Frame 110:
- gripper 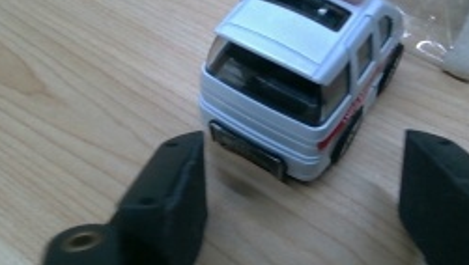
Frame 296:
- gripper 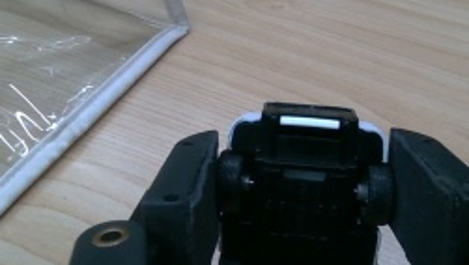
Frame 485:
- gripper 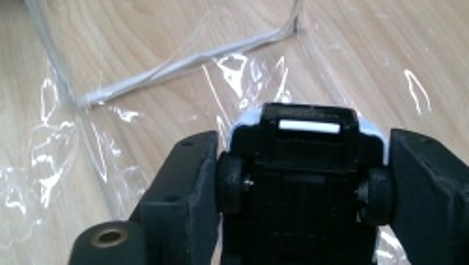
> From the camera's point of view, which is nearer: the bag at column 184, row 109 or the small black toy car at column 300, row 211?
The small black toy car is closest.
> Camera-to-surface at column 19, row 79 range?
The surface at column 19, row 79 sits about 31.9 centimeters away.
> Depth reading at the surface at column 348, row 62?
I'd estimate 35.4 centimeters.
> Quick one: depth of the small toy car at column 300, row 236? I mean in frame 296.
Its depth is about 9.5 centimeters.
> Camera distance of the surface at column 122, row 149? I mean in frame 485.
About 30.2 centimeters.
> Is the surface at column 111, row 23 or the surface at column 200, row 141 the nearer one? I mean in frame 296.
The surface at column 200, row 141 sits closer.
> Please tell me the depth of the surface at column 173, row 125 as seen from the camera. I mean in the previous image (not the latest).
The surface at column 173, row 125 sits about 20.7 centimeters away.
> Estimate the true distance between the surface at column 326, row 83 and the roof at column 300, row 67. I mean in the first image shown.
Around 0.7 centimeters.
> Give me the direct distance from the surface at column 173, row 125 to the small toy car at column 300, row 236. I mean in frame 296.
12.4 centimeters or so.
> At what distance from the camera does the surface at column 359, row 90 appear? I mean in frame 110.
It's roughly 9.1 centimeters from the lens.
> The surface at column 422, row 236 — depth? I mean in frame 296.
7.7 centimeters.
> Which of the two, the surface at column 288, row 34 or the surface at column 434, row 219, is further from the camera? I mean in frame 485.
It's the surface at column 288, row 34.
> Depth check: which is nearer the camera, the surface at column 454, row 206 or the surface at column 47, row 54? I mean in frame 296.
Looks like the surface at column 454, row 206.
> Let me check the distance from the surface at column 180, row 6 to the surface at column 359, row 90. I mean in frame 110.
Best guess: 8.8 centimeters.
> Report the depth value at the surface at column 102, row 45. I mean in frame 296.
Approximately 25.1 centimeters.
